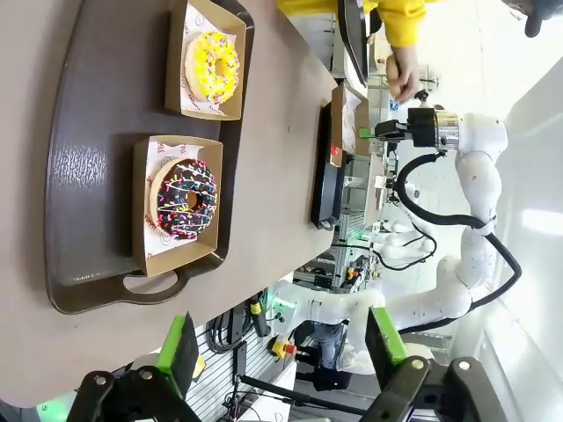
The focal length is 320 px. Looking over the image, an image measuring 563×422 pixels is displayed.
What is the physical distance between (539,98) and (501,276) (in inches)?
85.96

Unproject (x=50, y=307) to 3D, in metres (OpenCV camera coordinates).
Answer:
(-0.213, 0.086, 0.232)

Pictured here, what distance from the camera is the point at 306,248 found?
0.924 m

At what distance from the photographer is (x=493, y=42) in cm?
352.5

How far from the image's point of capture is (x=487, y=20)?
137.51 inches

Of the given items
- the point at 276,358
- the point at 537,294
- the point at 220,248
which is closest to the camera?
the point at 220,248

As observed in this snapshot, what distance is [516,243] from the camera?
2955 millimetres

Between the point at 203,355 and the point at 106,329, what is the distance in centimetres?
50.5

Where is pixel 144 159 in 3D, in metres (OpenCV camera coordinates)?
(-0.133, -0.054, 0.289)

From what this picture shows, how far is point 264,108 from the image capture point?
22.26 inches

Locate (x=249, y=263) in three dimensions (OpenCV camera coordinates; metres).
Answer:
(-0.059, 0.092, 0.597)

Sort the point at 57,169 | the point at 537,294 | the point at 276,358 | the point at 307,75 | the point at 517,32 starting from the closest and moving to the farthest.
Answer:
the point at 57,169 → the point at 307,75 → the point at 276,358 → the point at 537,294 → the point at 517,32

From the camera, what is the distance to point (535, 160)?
8.885 feet

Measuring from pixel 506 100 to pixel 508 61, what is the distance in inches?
24.77

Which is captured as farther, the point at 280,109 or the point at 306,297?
the point at 306,297

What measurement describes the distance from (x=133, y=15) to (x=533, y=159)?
3944 millimetres

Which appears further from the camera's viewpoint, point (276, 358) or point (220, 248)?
point (276, 358)

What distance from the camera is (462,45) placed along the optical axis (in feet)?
12.664

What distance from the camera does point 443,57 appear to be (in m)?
4.084

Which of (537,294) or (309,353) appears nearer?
(537,294)

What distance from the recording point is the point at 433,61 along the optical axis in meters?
4.194

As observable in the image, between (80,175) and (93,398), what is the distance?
23.9 cm

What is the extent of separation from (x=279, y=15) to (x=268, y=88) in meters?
0.168
